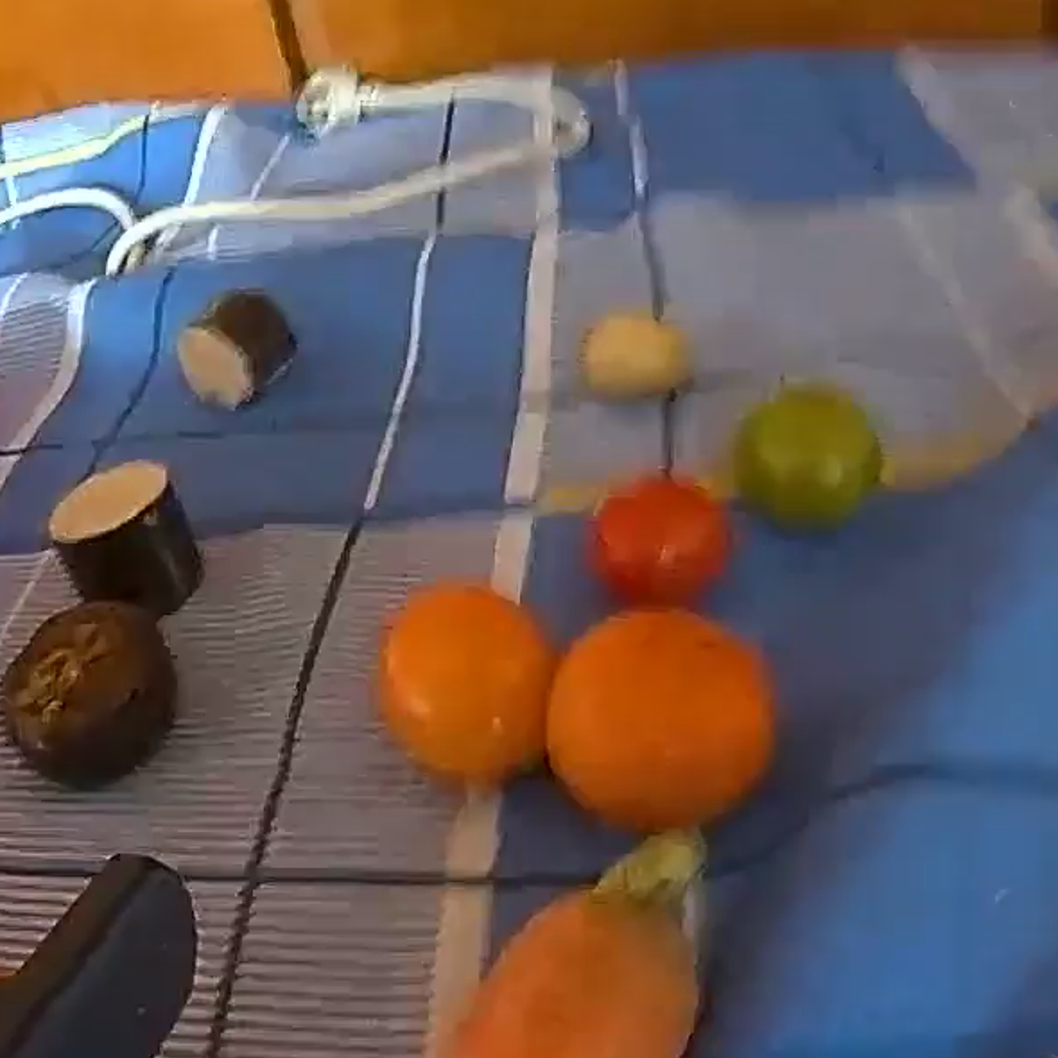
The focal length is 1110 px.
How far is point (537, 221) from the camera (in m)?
0.38
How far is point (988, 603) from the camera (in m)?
0.22
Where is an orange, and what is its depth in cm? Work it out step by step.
Location: (660, 719)
Opposite edges: (547, 720), (773, 720)
Apparent size = 773 - 547 = 226 px
Actual size ≈ 3.7 cm
Depth = focal length × actual size / apparent size = 1110 × 3.7 / 226 = 18.2 cm
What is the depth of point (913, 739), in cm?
19.4
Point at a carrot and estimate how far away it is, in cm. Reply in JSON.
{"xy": [580, 1019], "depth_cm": 14.0}
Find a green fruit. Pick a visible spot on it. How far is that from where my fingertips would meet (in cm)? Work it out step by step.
Where the fingertips would meet: pixel (651, 835), depth ≈ 12.9 cm
Green fruit: pixel (809, 459), depth ≈ 23.5 cm
Ahead = object depth - fingertip depth = 23.5 - 12.9 = 10.6 cm
Right of the fingertips ≈ 3.5 cm
Down from the fingertips ≈ -5.2 cm
Straight-line distance = √(ahead² + right² + down²) = √(10.6² + 3.5² + (-5.2)²) = 12.3 cm
